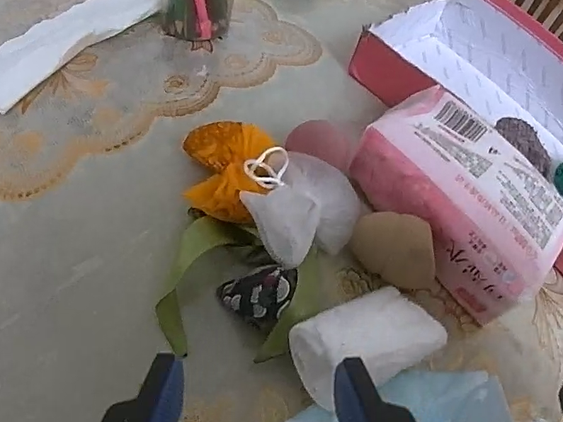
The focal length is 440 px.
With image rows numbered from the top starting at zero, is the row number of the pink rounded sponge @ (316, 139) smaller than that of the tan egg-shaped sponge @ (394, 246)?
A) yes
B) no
A
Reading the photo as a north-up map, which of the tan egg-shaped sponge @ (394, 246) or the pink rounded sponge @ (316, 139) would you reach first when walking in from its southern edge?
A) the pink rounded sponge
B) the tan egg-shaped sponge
B
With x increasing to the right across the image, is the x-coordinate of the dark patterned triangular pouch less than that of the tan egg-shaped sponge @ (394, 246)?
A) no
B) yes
B
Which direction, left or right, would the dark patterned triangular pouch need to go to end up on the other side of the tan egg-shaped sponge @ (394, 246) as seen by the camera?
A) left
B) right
B
